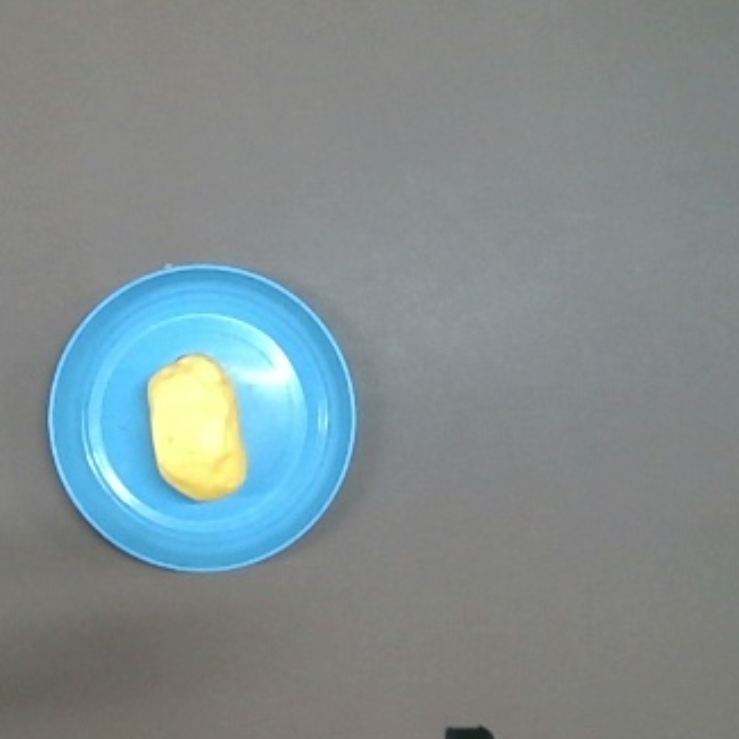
| the plate located at (226, 312) - width (centimetres) | 19.7 |
| the plate located at (226, 312) depth estimate (centimetres) | 57.6 |
